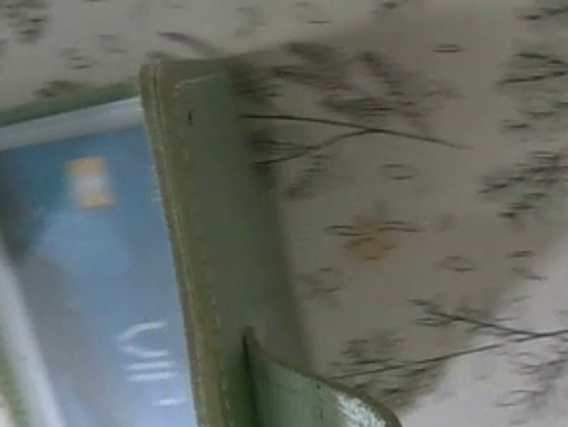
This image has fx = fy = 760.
Q: I need to know which of the blue card seen at (95,298) and the card holder seen at (201,279) is farther from the camera.
A: the blue card
Q: Please tell me whether the surface at (87,400) or the surface at (219,420) is farther from the camera.
A: the surface at (87,400)
Q: What's the depth to the surface at (329,267)? Say it as you would aloud.
A: seventeen centimetres
Q: If I drew a straight line from the card holder seen at (201,279) to the blue card seen at (95,298), how long would it be? Say it as you would aloud.
A: five centimetres
Q: What's the range from the camera to the surface at (84,58)? Say it as you would aloud.
A: eighteen centimetres
Q: More than 15 centimetres between the camera and the surface at (26,379)? Write 1 for yes and 0 for no.
A: 1
Q: Between the surface at (219,420) and the surface at (329,267), what's the distance? Say it as you would aloud.
A: five centimetres
Q: Estimate depth: the surface at (538,159). Say it as you would aloud.
A: fifteen centimetres
